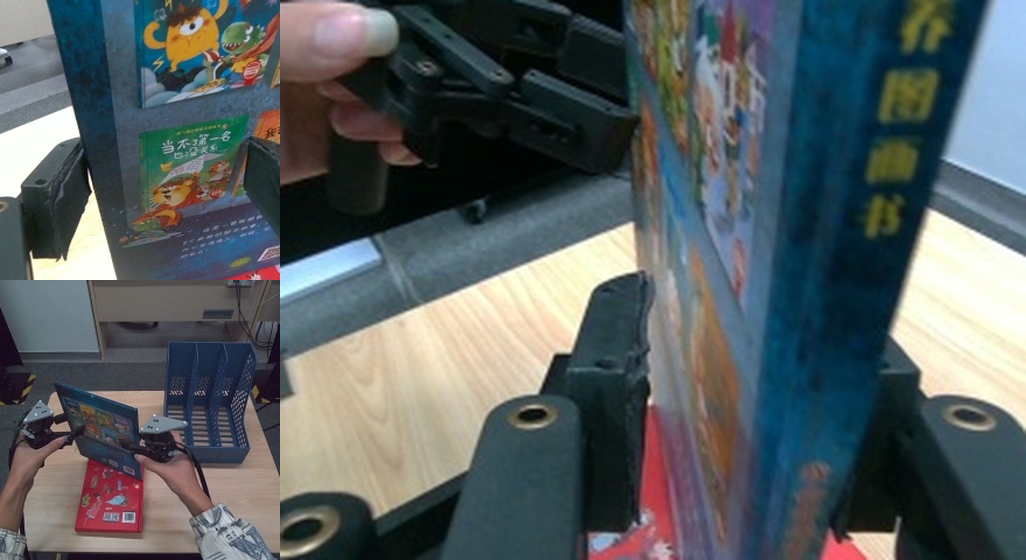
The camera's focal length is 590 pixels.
**Question:** depth from camera for the spot at column 313, row 391
Give it in inches.
**Answer:** 15.7 inches.

**Question:** Depth reading at the spot at column 486, row 73 in inches?
**Answer:** 7.1 inches.

**Question:** which one is more distant the spot at column 921, row 552 or the spot at column 959, row 382
**Answer:** The spot at column 959, row 382.

**Question:** Please estimate how far the spot at column 346, row 312 lies from the spot at column 1006, row 358. Give it in inches.
**Answer:** 55.8 inches.

**Question:** Of the spot at column 346, row 312 and the spot at column 1006, row 358, which has the smaller depth?
**Answer:** The spot at column 1006, row 358.

